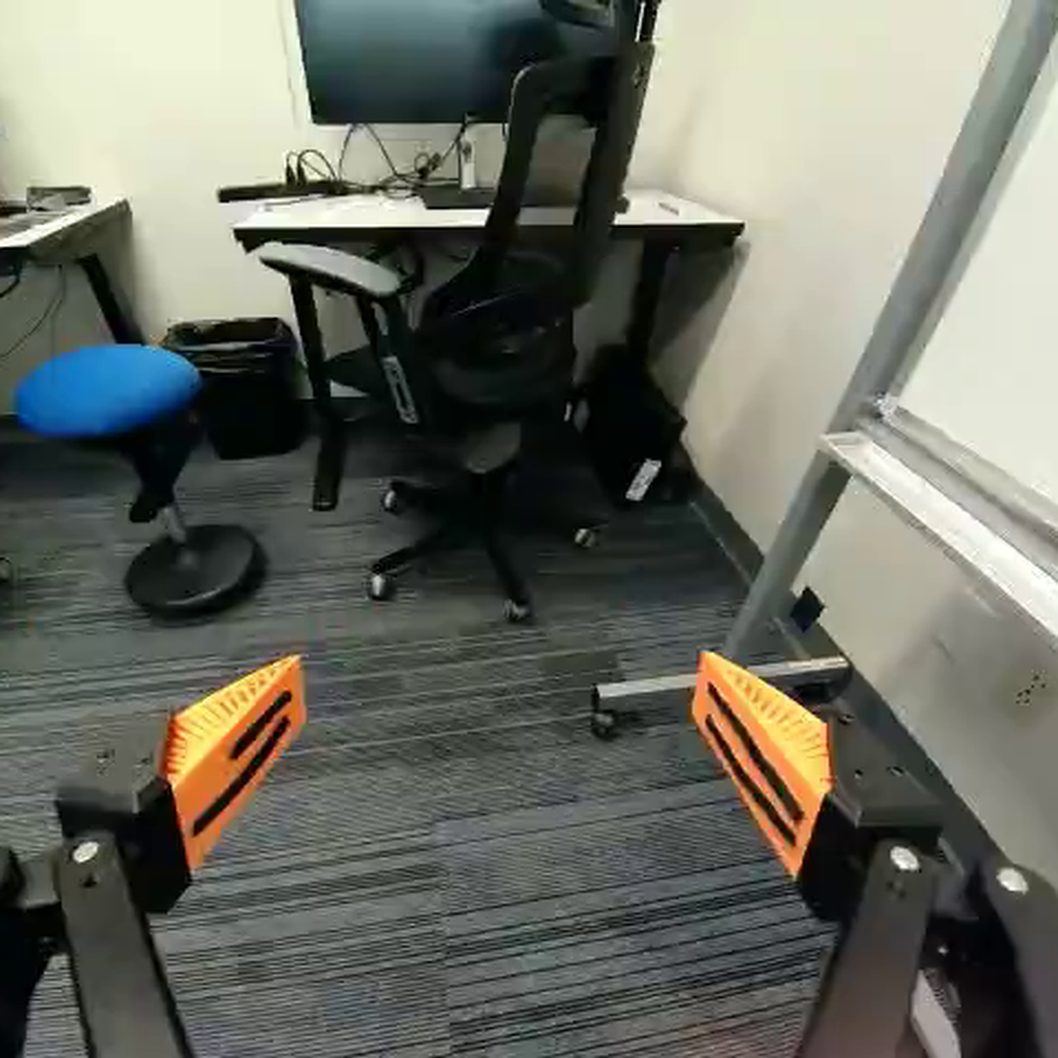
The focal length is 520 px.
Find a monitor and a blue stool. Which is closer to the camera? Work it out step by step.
Monitor: at (386, 60), depth ≈ 119.5 cm
Blue stool: at (122, 397), depth ≈ 92.1 cm
Compare the depths: 92.1 < 119.5
Closer: blue stool
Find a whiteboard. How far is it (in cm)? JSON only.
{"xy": [1043, 373], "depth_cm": 47.1}
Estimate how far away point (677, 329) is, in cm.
170.9
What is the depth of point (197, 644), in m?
1.225
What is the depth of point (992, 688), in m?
0.811
